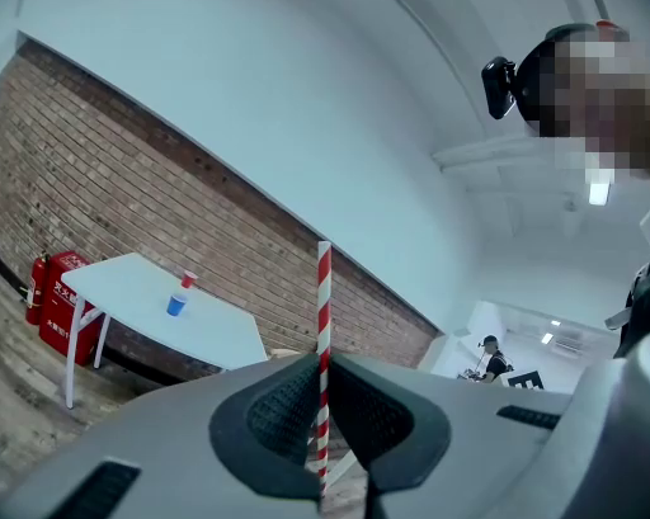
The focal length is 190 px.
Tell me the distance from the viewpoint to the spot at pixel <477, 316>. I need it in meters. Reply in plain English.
From the lens, the spot at pixel <477, 316> is about 2.50 metres away.
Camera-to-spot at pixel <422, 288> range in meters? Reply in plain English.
The z-distance from the camera to the spot at pixel <422, 288> is 1.95 metres.
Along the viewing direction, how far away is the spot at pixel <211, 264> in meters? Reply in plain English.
In camera coordinates, the spot at pixel <211, 264> has a depth of 1.10 metres.
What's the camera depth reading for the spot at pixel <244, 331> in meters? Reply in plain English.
The estimated depth of the spot at pixel <244, 331> from the camera is 0.94 metres.
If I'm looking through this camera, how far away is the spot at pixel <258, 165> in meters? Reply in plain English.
The spot at pixel <258, 165> lies at roughly 1.01 metres from the camera.
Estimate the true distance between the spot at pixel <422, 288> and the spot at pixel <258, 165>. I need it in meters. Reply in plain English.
The 3D distance between the spot at pixel <422, 288> and the spot at pixel <258, 165> comes to 1.93 metres.
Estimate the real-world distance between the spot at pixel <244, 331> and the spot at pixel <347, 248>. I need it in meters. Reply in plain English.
The distance of the spot at pixel <244, 331> from the spot at pixel <347, 248> is about 0.88 metres.
